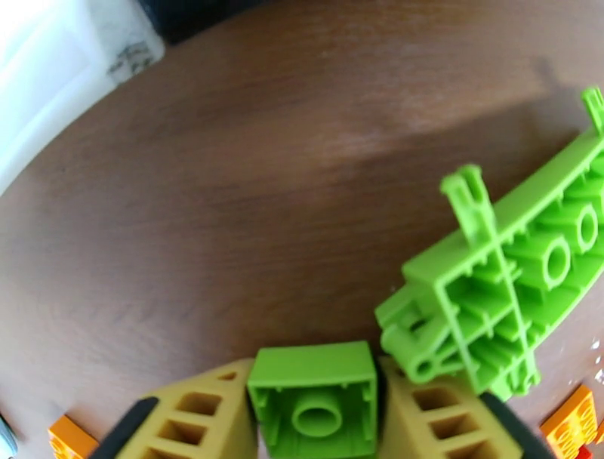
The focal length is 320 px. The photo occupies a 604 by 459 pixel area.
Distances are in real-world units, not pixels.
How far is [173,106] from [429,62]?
74 mm

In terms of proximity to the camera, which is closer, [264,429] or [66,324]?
[264,429]

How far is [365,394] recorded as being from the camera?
0.069 meters

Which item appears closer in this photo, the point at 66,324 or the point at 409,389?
the point at 409,389

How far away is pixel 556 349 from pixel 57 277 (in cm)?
19.6

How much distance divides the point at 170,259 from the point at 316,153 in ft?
0.169

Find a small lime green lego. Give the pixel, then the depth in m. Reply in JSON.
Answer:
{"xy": [313, 397], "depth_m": 0.072}

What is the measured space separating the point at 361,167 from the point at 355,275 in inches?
1.13

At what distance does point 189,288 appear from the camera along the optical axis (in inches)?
3.40

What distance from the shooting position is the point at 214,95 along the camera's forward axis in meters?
0.080

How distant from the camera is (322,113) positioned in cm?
7.9

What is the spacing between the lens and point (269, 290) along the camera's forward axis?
0.085 m

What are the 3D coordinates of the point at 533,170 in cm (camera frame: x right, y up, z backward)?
(7.0, 1.6, -7.8)

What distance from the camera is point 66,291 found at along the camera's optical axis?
9.0cm

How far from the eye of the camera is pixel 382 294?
0.084 metres

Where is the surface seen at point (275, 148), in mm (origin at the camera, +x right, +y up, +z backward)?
(-8, 19, -81)

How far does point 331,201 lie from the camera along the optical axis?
0.082 metres
